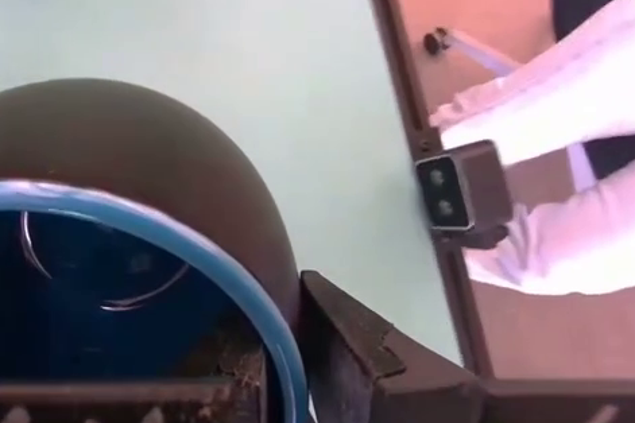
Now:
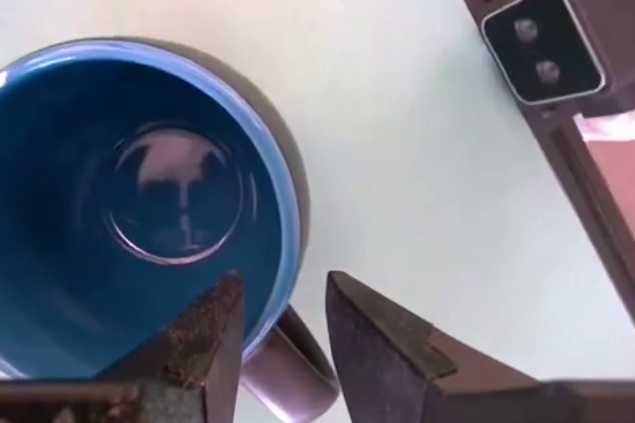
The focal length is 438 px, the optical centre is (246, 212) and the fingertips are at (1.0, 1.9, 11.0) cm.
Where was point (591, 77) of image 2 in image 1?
[464, 219]
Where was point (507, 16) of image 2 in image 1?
[429, 166]
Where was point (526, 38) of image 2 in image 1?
[437, 183]
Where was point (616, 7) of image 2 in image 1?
[485, 181]
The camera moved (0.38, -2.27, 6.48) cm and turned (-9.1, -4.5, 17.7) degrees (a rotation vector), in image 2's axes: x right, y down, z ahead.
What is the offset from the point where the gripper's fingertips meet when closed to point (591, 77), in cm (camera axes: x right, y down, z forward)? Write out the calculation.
Same point in image 1: (464, 219)
Lens distortion: small
Without the rotation = (464, 219) rotated by (9.1, 4.5, -17.7) degrees = (494, 72)
Disparity in x = 494 - 591 = -97 px
Pixels from centre = 494 - 246 = 248 px
Depth = (focal length * move right - pixels from centre * move ahead) / disparity = (438 * 0.38 - 248 * 6.48) / (-97) = (166.44 - 1607.04) / (-97) = -1440.6 / (-97) = 14.9 cm
Right of the camera = (x - centre x) * depth / focal length = (591 - 246) * 14.9 / 438 = 11.7 cm
Down from the camera = (y - centre y) * depth / focal length = (77 - 212) * 14.9 / 438 = -4.6 cm
Offset = (right, down, depth) - fingertips = (11.7, -4.6, 14.9) - (1.0, 1.9, 11.0) = (10.7, -6.5, 3.9) cm
Is that point where the fingertips would close? no
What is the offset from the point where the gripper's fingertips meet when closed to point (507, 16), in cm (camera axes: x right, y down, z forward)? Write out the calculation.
Same point in image 1: (429, 166)
Lens distortion: small
Without the rotation = (429, 166) rotated by (9.1, 4.5, -17.7) degrees = (443, 28)
Disparity in x = 443 - 507 = -64 px
Pixels from centre = 443 - 246 = 197 px
Depth = (focal length * move right - pixels from centre * move ahead) / disparity = (438 * 0.38 - 197 * 6.48) / (-64) = (166.44 - 1276.56) / (-64) = -1110.12 / (-64) = 17.3 cm
Right of the camera ~ 10.5 cm
Down from the camera ~ -7.9 cm
Offset = (right, down, depth) - fingertips = (10.5, -7.9, 17.3) - (1.0, 1.9, 11.0) = (9.5, -9.8, 6.3) cm
Is that point where the fingertips would close? no
